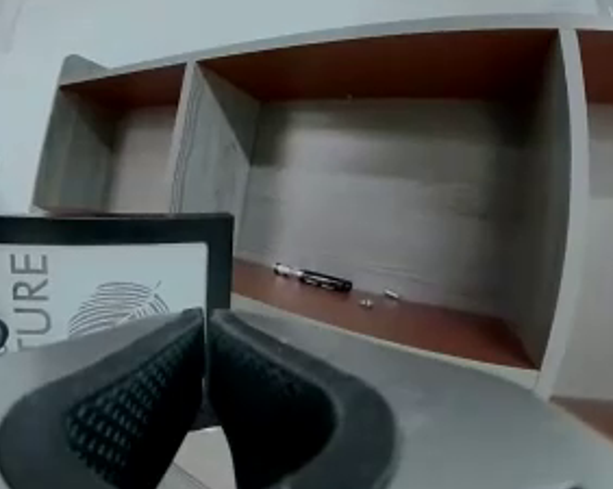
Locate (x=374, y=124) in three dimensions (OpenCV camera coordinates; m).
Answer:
(0.084, -0.133, 0.373)

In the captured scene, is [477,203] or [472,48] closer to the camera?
[472,48]

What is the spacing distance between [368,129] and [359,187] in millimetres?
69

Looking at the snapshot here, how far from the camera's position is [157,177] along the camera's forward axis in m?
0.49

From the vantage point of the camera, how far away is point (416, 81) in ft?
1.03

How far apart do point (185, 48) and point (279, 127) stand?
0.26 m

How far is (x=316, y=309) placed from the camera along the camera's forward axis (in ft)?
1.05

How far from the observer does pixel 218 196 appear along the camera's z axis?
14.64 inches

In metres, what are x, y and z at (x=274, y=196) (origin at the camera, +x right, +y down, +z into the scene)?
(-0.039, -0.060, 0.419)

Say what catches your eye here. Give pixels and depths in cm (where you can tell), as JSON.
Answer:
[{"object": "dark pen", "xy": [314, 281], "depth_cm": 39.4}, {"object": "shelf", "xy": [564, 205]}]

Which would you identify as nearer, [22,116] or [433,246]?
[433,246]

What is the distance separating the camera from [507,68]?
0.26 m

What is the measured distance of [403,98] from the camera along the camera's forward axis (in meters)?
0.36

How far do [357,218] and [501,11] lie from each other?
0.29 m

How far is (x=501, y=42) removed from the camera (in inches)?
8.69

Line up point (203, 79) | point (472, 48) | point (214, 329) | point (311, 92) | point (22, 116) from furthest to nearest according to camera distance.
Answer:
point (22, 116)
point (311, 92)
point (203, 79)
point (472, 48)
point (214, 329)

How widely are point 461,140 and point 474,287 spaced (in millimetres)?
150

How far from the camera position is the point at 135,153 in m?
0.51
